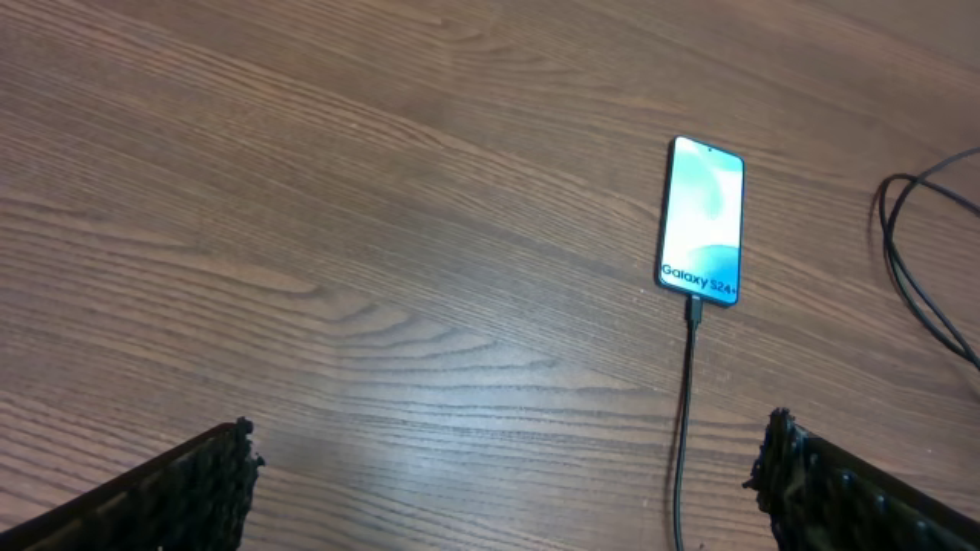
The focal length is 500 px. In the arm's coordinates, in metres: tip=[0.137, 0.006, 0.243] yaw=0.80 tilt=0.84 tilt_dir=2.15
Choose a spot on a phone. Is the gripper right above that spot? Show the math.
Phone: pixel (699, 262)
Going straight down, the gripper lands at: (393, 458)
Error right in the picture ≈ 0.246 m
Error up in the picture ≈ 0.162 m
Picture right, in the arm's axes = (cos(yaw), sin(yaw)) = (cos(0.80), sin(0.80)) = (0.697, 0.717)
Picture up, in the arm's axes = (-sin(yaw), cos(yaw)) = (-0.717, 0.697)
Move = error right × picture right + error up × picture up = 0.246 × (0.697, 0.717) + 0.162 × (-0.717, 0.697) = (0.055, 0.289) m
Goal = tip + move = (0.137, 0.006) + (0.055, 0.289) = (0.192, 0.295) m
Length of the move = √(0.055² + 0.289²) = 0.294 m
Lined up (within 0.02 m)? 0.294 ≥ 0.02, so no
